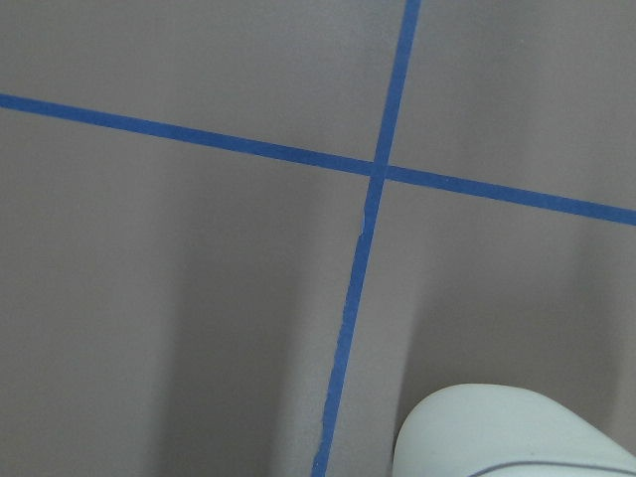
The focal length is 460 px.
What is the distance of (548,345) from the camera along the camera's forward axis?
31.6 cm

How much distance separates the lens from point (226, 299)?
33.0cm

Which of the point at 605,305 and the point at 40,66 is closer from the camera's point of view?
the point at 605,305

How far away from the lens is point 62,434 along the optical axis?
1.114 ft

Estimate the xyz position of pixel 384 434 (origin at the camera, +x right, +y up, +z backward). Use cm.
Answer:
(4.6, -14.0, -32.5)

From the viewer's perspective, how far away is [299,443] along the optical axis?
329 millimetres

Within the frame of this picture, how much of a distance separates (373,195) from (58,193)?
229mm

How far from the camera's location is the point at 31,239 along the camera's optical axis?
338 mm

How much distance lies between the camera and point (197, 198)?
329mm

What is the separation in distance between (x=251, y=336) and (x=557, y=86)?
273mm

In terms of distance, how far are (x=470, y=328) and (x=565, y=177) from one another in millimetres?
122

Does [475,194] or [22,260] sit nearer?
[475,194]

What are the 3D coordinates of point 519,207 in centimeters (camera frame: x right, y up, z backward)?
(13.7, 2.0, -31.5)

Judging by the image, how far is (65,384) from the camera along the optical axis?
339 millimetres

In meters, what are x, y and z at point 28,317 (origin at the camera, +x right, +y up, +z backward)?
(-0.215, -0.060, -0.339)

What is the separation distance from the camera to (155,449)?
0.34m

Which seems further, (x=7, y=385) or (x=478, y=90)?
(x=7, y=385)

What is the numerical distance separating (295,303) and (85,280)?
15.5 centimetres

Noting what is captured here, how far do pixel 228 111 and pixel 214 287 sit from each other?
0.13 m

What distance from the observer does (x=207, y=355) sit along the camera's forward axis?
1.087ft

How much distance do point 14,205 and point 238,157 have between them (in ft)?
0.56
